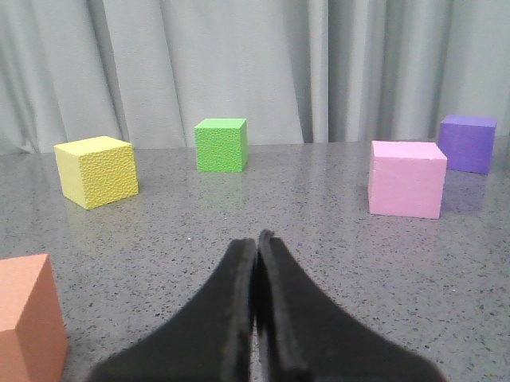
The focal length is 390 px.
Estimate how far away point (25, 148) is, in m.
0.634
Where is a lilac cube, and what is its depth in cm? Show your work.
Location: (466, 135)
Edge pixels: (462, 171), (469, 116)
Span in pixels = √((469 - 462)² + (171 - 116)²) = 55 px
Physical span ≈ 7.2 cm
Distance = focal length · physical span / span in pixels = 390 · 7.2 / 55 = 51.1 cm
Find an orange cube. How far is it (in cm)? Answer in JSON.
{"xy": [33, 330], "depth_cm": 17.2}
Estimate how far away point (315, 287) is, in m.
0.088
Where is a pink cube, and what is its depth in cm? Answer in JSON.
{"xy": [408, 170], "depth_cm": 36.1}
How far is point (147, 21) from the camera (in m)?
0.568
